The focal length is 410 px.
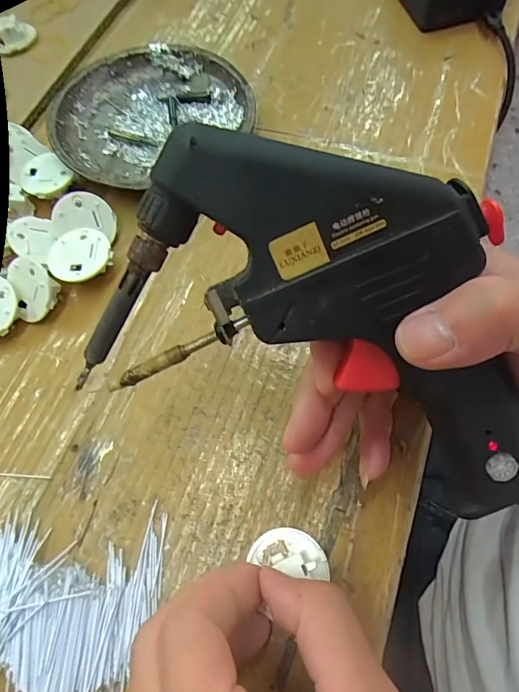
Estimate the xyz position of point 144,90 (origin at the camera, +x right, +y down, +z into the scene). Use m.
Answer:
(-0.093, -0.206, 0.334)

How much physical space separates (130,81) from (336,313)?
1.015ft

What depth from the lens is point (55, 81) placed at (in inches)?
13.94

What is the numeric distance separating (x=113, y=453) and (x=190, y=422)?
0.04 m

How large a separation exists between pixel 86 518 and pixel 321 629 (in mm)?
130

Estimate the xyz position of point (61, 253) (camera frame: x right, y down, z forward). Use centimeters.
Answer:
(-12.5, -5.8, 26.1)

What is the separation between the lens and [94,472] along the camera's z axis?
0.22 m

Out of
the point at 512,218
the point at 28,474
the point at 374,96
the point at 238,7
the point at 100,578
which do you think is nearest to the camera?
the point at 100,578

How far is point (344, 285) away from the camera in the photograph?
0.14 metres

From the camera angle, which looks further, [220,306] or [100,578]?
[100,578]

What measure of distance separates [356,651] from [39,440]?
18.7 cm

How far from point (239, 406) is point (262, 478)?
0.04m

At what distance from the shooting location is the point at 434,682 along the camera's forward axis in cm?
30.0

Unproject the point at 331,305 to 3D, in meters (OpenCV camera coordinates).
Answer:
(0.025, -0.014, 0.143)

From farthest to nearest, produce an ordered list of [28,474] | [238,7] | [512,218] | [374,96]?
[512,218]
[238,7]
[374,96]
[28,474]

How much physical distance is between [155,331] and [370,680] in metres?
0.19

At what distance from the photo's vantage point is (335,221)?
5.27 inches

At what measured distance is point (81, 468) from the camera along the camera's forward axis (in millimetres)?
222

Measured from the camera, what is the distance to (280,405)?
22.6 cm

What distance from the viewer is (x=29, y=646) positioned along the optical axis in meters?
0.18

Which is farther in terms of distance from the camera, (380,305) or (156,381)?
(156,381)

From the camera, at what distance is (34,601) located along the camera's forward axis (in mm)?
184

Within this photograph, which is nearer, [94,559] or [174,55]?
[94,559]
